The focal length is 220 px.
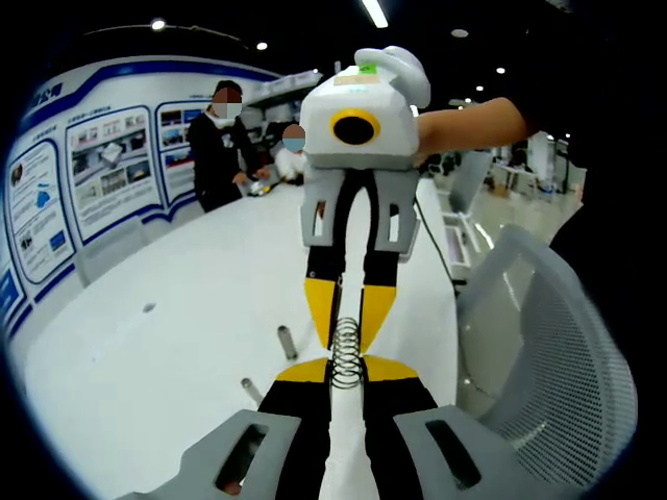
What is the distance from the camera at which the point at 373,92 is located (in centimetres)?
8.8

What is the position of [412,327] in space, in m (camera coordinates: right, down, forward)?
(0.108, 0.107, 0.303)

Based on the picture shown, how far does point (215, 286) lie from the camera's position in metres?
0.430

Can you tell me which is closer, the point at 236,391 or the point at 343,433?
the point at 343,433

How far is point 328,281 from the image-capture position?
136 mm

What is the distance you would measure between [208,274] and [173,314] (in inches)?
5.99

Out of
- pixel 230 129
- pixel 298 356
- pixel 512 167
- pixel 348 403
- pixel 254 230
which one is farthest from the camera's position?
pixel 512 167

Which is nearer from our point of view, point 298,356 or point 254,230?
point 298,356

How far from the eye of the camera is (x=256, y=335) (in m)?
0.308

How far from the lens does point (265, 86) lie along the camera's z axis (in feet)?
6.829

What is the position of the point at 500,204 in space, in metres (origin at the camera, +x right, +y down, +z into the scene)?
(3.161, -0.987, 3.403)

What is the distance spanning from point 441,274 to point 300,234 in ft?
1.350

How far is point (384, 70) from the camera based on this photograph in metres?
0.094

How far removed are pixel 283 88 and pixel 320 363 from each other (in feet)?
9.489

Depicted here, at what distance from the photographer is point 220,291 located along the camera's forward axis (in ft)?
1.362

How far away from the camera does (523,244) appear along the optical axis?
0.752 ft

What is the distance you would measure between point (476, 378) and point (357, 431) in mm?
178

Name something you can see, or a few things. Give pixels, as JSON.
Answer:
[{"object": "mesh chair", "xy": [542, 344]}, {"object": "spring", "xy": [346, 348]}]
